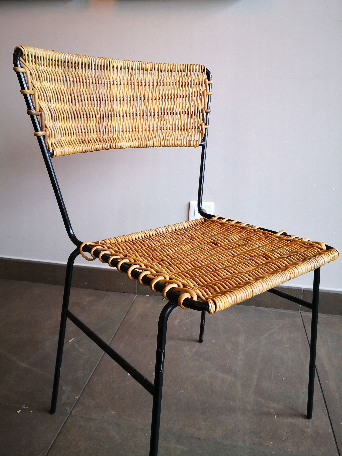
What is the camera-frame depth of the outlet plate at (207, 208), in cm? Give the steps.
Edge pixels: (189, 210), (213, 210)
True size across the view ≈ 8.4 cm
Apparent size = 213 - 189 = 24 px
Focal length ≈ 360 px
Depth = focal length × true size / apparent size = 360 × 8.4 / 24 = 126.0 cm
